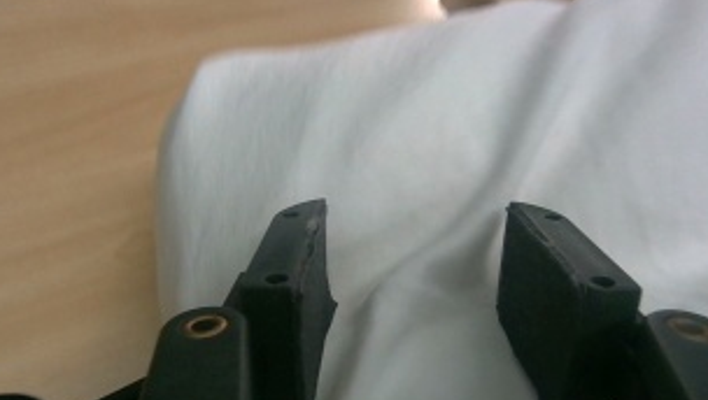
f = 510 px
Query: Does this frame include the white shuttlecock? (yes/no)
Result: no
Query: camera to the surface at (x=301, y=198) distance pls
[inches]
Result: 5.0 inches
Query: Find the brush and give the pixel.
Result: I can't spot any brush.
